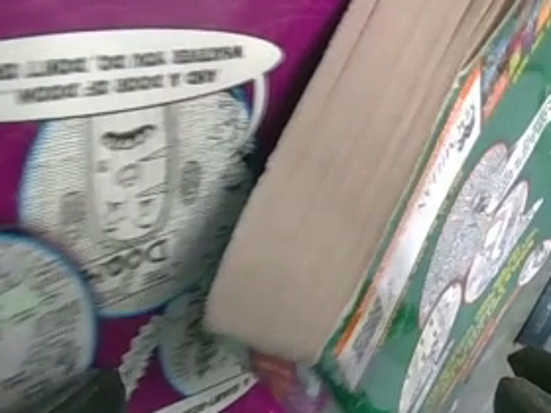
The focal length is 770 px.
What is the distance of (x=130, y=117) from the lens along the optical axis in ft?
0.44

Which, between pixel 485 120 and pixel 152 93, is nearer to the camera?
pixel 152 93

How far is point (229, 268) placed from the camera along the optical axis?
14.2cm

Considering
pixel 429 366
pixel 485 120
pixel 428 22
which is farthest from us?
pixel 429 366

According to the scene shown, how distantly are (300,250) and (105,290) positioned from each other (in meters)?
0.04

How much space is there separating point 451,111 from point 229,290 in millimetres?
55

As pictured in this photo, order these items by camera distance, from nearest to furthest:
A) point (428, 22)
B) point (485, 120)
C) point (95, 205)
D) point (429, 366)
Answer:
point (95, 205), point (428, 22), point (485, 120), point (429, 366)

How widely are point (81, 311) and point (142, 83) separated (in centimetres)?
4.2

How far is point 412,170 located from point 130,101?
5.2cm

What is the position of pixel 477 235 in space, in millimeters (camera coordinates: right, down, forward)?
(58, 8, 219)

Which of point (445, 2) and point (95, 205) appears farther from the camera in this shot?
point (445, 2)

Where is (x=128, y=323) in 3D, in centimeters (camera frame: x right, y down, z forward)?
(-2.8, 2.3, 15.0)

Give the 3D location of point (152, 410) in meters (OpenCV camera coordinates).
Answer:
(-0.026, 0.043, 0.162)

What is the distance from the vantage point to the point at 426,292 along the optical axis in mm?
197

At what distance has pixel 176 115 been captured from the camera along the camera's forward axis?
14.2 cm

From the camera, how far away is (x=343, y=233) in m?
0.14

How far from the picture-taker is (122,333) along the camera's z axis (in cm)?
15.0

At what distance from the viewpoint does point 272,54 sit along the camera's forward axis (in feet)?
0.50

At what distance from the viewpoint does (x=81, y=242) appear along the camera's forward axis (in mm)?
136

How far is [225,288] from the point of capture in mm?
142

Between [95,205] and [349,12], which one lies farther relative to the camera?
[349,12]

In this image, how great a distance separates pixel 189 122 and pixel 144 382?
0.05 metres

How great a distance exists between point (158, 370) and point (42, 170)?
0.05 metres
